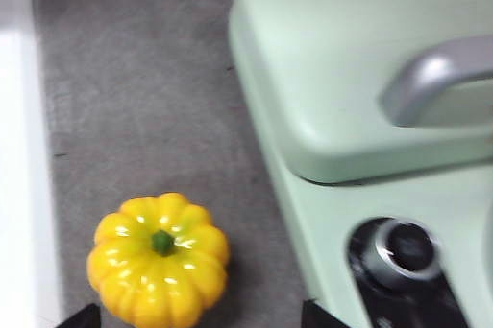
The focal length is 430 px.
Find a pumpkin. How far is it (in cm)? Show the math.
Pixel: (160, 263)
Endpoints: (120, 207), (199, 319)
Apparent size = √((199 − 120)² + (319 − 207)²) = 137 px
Physical size ≈ 7.9 cm
Depth = focal length × physical size ÷ apparent size = 430 × 7.9 ÷ 137 = 24.8 cm
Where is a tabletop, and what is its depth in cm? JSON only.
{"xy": [143, 109], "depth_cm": 34.5}
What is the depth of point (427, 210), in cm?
25.1
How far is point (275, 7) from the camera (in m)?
0.27
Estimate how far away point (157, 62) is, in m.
0.37
